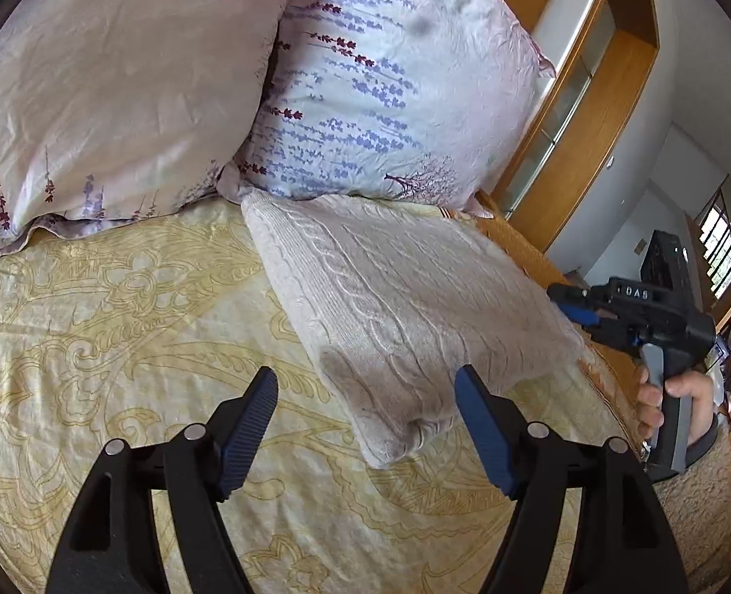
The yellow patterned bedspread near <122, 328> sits 141 millimeters from the camera.
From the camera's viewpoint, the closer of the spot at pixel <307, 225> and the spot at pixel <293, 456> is the spot at pixel <293, 456>.
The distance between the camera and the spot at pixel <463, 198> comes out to 447 millimeters.
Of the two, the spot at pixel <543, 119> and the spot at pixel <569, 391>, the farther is the spot at pixel <543, 119>.
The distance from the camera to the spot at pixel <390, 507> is 132 millimeters.
